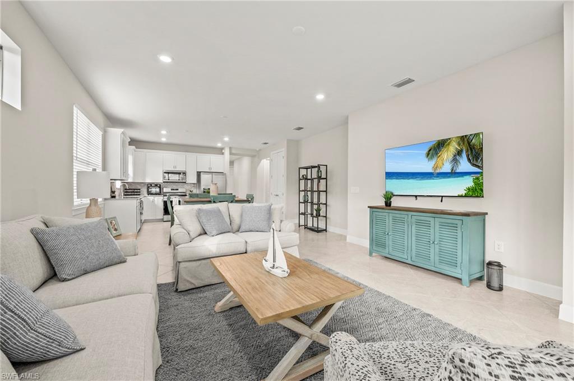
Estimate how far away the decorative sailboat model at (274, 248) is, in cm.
184.0
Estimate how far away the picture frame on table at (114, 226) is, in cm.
278.5
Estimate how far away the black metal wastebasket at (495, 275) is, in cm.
256.6
